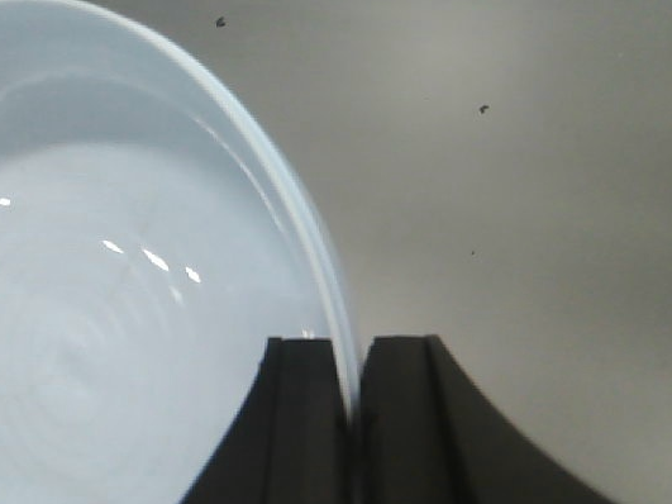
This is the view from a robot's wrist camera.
In camera coordinates, the point at (x=123, y=300) has a depth of 15.1 cm.
Judging by eye, the point at (x=81, y=376) is 15.5 cm from the camera.
The picture puts the point at (x=14, y=483) at a depth of 15.5 cm.
The estimated depth of the point at (x=137, y=262) from the camera is 14.9 cm.
